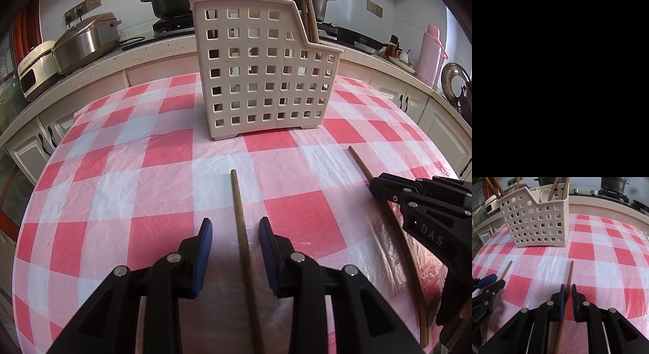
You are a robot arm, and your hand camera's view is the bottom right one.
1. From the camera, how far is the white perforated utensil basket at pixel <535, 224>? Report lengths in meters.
0.153
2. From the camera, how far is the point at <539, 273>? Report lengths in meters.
0.157
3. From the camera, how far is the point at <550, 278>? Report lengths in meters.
0.147
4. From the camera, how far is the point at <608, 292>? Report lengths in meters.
0.118
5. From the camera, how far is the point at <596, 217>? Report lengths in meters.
0.328
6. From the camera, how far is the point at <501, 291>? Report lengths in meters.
0.138
